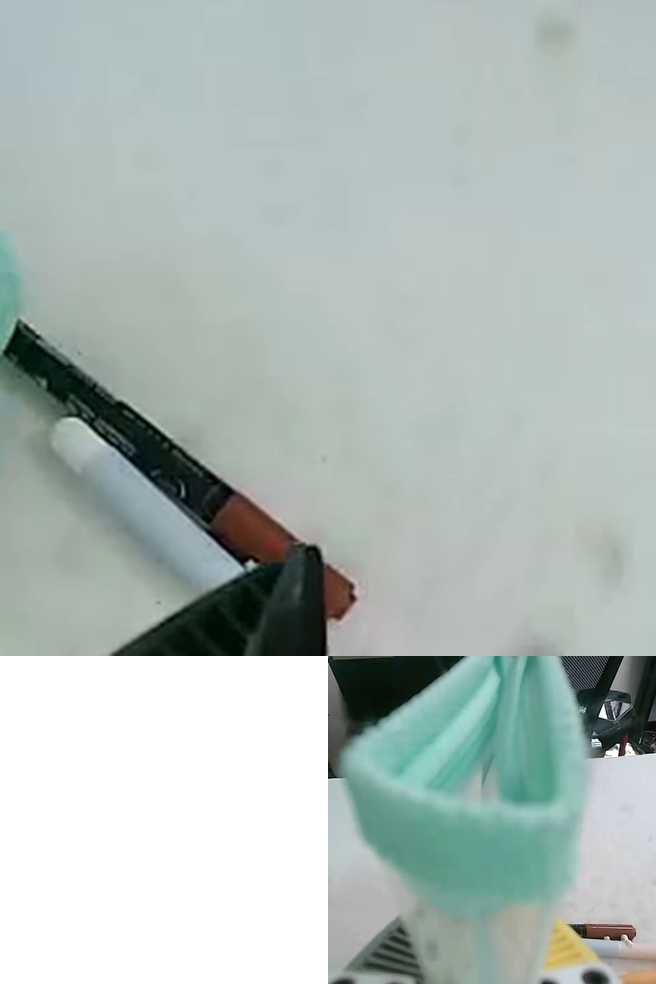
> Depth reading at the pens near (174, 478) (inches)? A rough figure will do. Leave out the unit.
12
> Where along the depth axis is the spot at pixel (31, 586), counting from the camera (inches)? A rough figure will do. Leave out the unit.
12
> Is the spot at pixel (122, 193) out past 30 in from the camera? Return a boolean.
False
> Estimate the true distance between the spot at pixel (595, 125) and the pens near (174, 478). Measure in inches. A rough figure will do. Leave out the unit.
7
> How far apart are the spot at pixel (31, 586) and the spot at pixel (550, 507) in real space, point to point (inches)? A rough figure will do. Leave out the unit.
5
